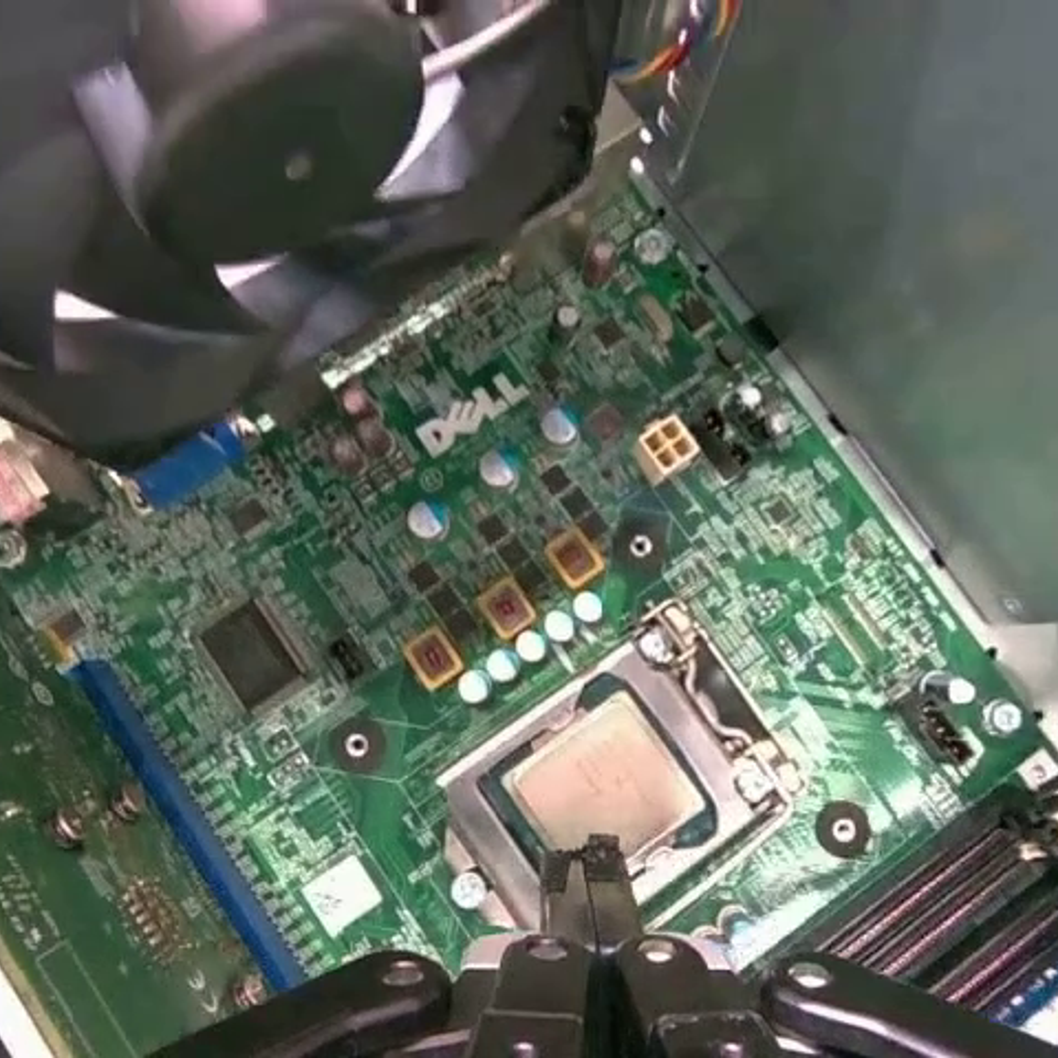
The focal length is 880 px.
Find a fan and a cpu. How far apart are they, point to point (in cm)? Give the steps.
Fan: at (267, 153), depth: about 9.7 cm
Cpu: at (598, 783), depth: about 18.2 cm
Difference across the image: about 10.4 cm
Depth difference = 18.2 - 9.7 = 8.5 cm
Total distance = sqrt(difference across the image^2 + depth difference^2) = sqrt(10.4^2 + 8.5^2) = 13.4 cm
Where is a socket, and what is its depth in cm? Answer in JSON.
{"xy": [463, 807], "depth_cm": 18.1}
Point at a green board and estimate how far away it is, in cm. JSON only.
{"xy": [799, 532], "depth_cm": 19.7}
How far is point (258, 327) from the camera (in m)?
0.139
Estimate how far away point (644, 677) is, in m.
0.187
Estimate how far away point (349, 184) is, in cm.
11.0
